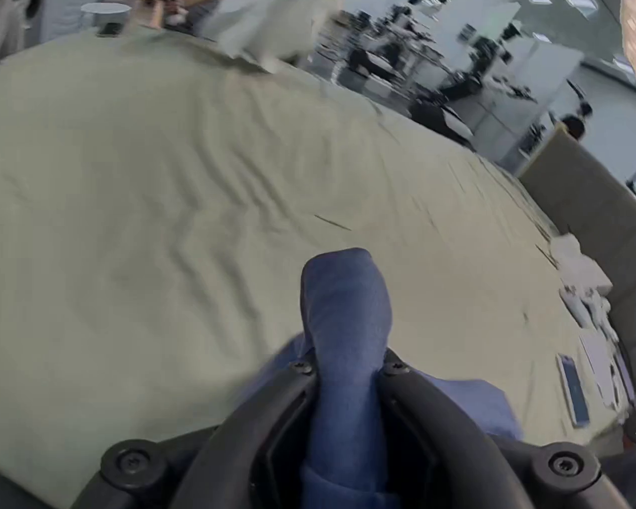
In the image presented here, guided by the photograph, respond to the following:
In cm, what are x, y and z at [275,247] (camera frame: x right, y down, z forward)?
(-4.9, -0.8, 32.8)

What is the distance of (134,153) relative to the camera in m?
0.330

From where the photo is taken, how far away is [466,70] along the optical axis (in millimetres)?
2103

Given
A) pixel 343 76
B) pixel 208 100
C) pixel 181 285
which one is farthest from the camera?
pixel 343 76

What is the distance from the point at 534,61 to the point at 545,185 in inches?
100.85

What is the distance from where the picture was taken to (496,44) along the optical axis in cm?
170.8

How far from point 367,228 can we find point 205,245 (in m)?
0.234

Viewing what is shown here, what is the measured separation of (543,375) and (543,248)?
51.4 cm

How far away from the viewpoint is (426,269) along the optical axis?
40.7cm

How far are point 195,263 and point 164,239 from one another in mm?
45

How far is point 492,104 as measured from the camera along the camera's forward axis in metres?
2.747

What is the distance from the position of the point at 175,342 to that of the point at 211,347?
0.031 metres

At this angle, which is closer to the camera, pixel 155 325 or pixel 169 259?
pixel 155 325

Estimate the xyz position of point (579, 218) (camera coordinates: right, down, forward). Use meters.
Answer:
(0.987, -0.112, 0.760)

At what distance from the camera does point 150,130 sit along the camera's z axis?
373mm

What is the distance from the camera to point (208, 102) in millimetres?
489

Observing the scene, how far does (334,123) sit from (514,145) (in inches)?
105.48

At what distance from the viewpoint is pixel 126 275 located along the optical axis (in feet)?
0.761

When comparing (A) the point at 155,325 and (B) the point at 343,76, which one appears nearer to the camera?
(A) the point at 155,325

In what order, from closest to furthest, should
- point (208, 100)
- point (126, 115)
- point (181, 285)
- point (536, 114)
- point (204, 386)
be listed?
1. point (204, 386)
2. point (181, 285)
3. point (126, 115)
4. point (208, 100)
5. point (536, 114)

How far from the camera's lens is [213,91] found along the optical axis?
20.82 inches

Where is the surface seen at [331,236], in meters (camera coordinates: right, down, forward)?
(0.017, -0.024, 0.374)

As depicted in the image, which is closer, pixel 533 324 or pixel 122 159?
pixel 122 159
